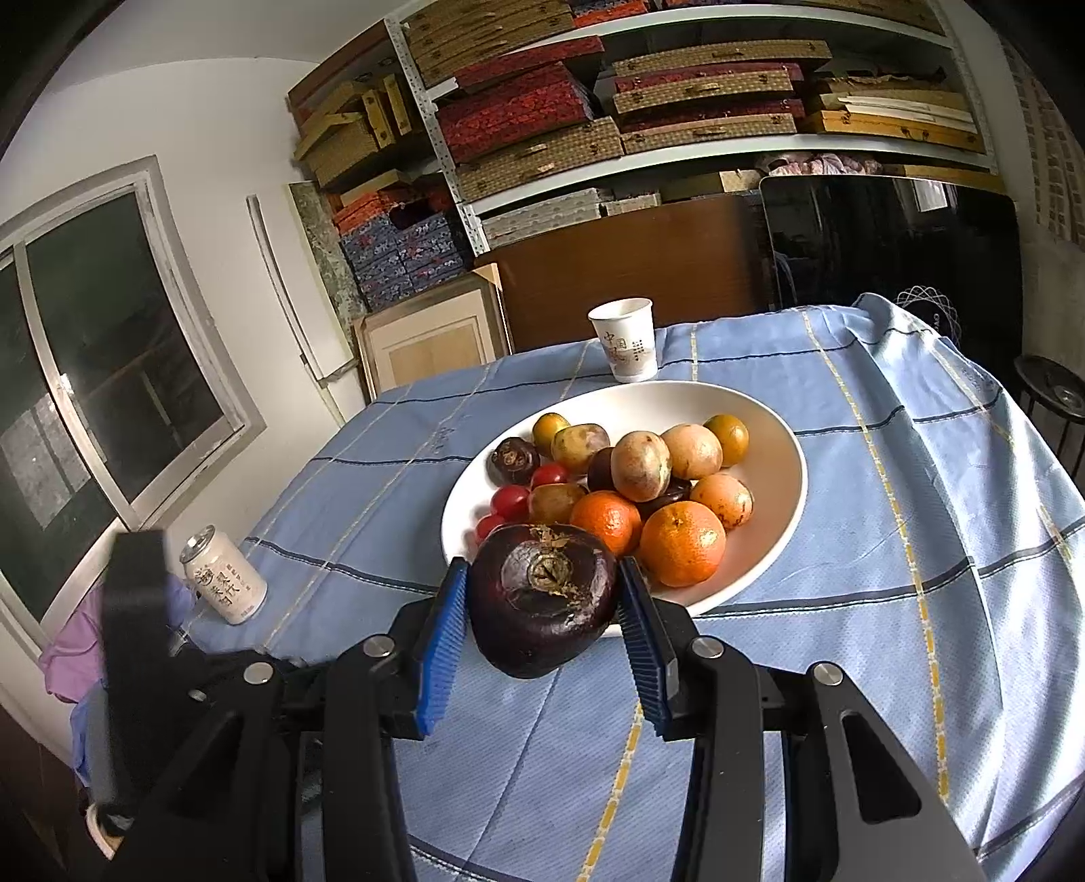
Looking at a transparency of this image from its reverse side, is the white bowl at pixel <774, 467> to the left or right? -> left
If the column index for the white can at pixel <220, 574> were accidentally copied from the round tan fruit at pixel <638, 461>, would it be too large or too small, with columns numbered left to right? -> too large
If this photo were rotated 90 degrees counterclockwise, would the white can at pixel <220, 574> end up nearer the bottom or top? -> bottom
